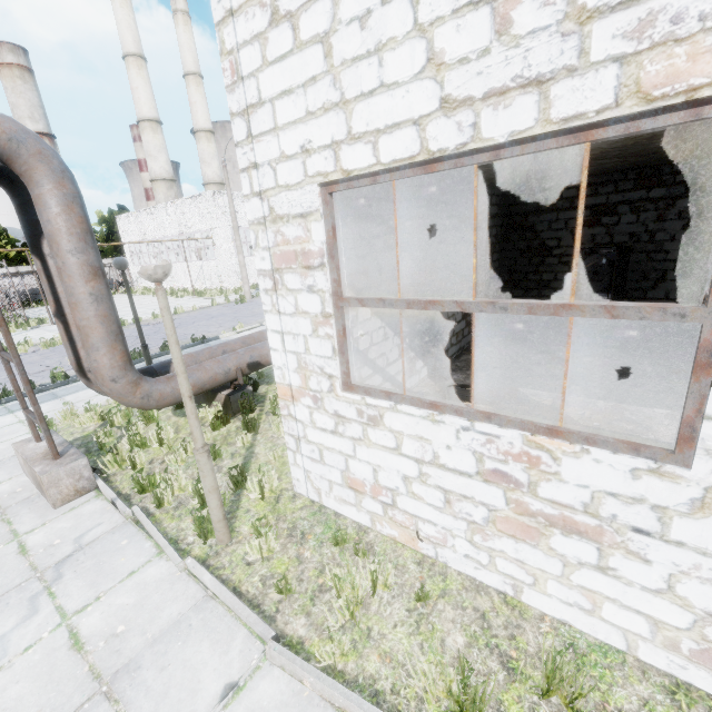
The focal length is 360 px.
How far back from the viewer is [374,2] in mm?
2561

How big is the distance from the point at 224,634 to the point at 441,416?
2.86m

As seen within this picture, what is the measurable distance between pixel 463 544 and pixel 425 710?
1317mm

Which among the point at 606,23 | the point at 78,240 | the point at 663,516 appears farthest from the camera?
the point at 78,240

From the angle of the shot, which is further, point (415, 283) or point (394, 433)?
point (415, 283)

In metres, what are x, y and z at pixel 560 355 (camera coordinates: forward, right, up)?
(8.31, 4.77, 0.01)

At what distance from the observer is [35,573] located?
4191 millimetres

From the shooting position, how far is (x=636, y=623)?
279cm

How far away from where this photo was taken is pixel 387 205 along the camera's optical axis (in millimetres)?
5715

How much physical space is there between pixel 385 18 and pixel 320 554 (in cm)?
498

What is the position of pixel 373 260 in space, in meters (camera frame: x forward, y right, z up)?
(5.58, 0.27, 1.49)

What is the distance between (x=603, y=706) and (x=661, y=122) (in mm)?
3888

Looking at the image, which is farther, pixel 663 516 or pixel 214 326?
pixel 214 326

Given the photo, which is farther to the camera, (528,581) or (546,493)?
(528,581)

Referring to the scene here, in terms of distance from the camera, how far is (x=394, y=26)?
2529mm

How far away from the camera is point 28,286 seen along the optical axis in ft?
119

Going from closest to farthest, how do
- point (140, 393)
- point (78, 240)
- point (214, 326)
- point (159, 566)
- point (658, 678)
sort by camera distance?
point (658, 678) < point (159, 566) < point (78, 240) < point (140, 393) < point (214, 326)

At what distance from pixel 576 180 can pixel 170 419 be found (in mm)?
11824

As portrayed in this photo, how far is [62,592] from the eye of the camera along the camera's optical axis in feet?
12.8

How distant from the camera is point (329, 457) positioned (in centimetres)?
446

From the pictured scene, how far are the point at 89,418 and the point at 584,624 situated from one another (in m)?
9.66

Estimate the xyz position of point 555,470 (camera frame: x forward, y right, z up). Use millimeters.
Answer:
(2803, 1572, -898)

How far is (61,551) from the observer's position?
4.48 metres
